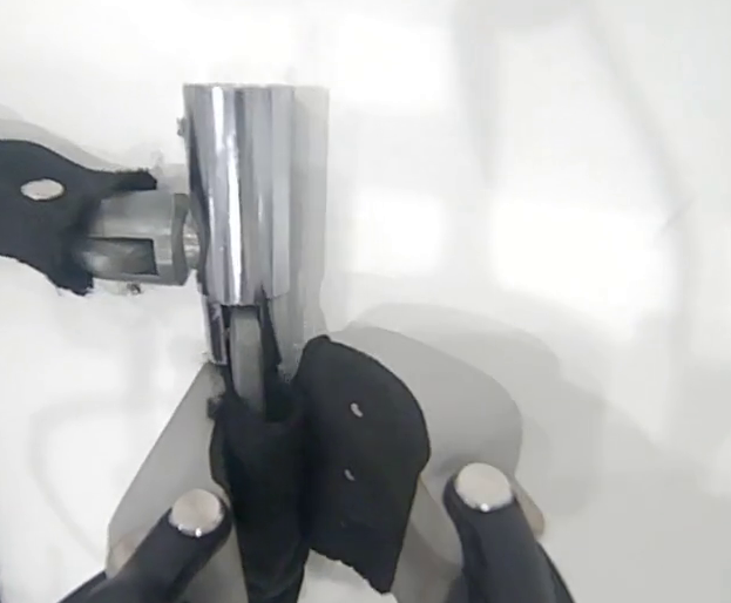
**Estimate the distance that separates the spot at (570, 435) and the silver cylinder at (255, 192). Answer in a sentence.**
That's roughly 72 mm.

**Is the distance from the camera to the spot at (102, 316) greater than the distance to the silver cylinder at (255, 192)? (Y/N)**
Y

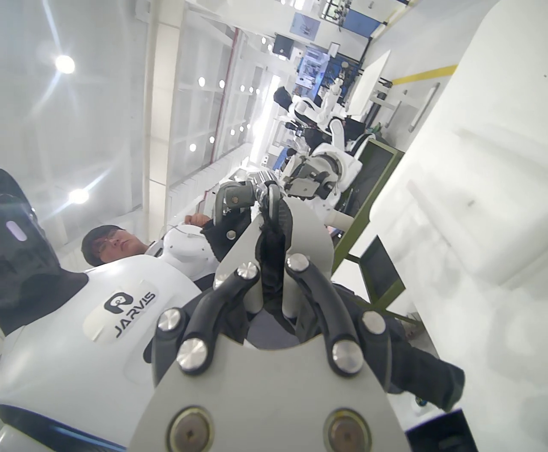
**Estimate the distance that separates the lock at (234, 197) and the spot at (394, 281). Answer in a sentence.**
That's roughly 993 mm.

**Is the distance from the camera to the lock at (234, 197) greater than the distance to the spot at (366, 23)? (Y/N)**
N

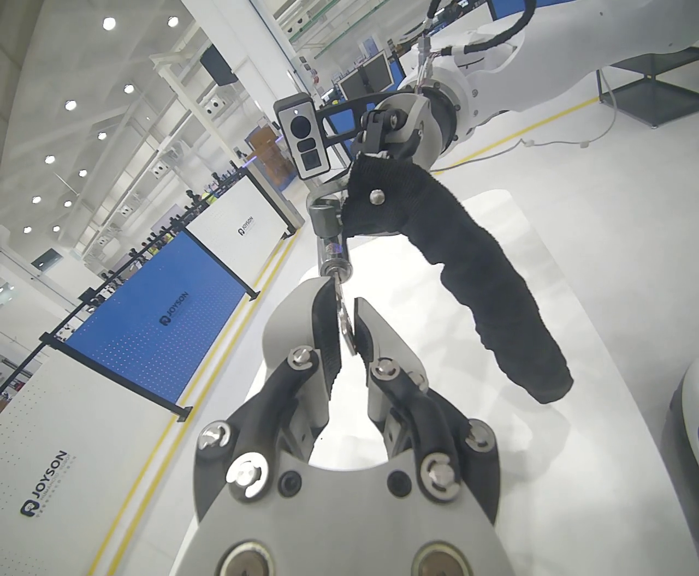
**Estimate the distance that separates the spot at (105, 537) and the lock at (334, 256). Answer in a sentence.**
That's roughly 2765 mm.

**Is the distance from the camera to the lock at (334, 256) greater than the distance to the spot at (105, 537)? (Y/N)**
N

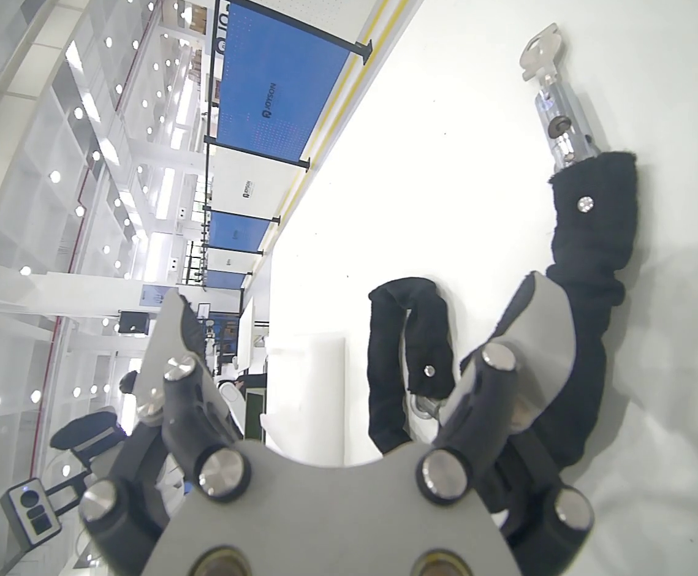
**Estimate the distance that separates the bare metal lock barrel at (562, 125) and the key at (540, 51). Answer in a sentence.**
That's roughly 65 mm.

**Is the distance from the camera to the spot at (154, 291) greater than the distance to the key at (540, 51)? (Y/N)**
Y

